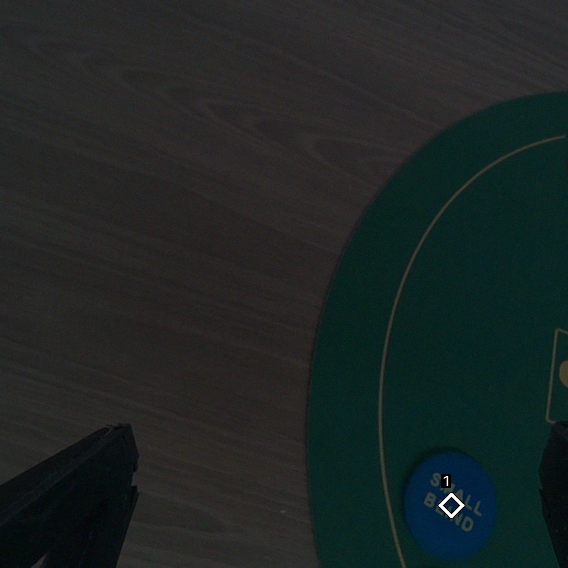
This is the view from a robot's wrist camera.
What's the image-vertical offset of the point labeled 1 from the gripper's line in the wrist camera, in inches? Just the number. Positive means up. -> -4.7
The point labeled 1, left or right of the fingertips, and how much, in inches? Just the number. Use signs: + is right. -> 2.2
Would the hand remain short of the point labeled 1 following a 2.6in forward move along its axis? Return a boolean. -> True
